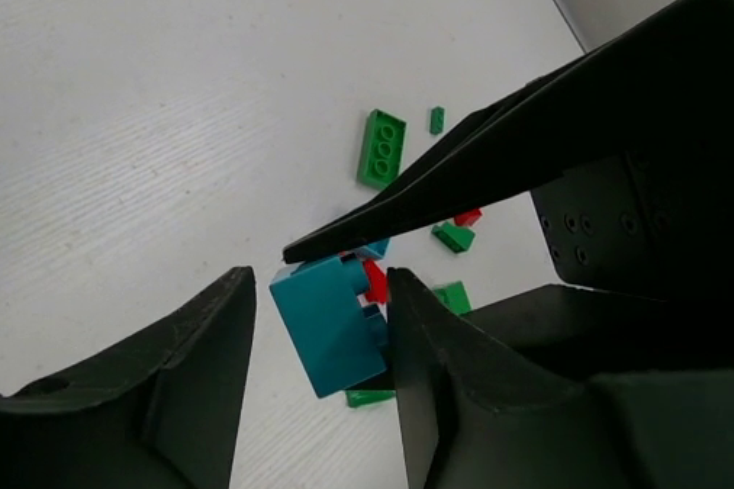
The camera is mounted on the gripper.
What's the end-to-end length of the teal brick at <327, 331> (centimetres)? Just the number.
3.3
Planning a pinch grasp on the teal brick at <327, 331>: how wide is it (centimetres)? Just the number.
2.0
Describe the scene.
Black gripper fingers hold a teal toy brick above a pale, lightly streaked surface. Several green and red toy bricks, along with another blue piece, lie scattered beyond and partly behind the gripper.
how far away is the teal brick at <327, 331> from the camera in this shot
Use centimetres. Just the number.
14.3
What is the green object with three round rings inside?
An upside-down toy building brick
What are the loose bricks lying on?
A pale, whitish surface
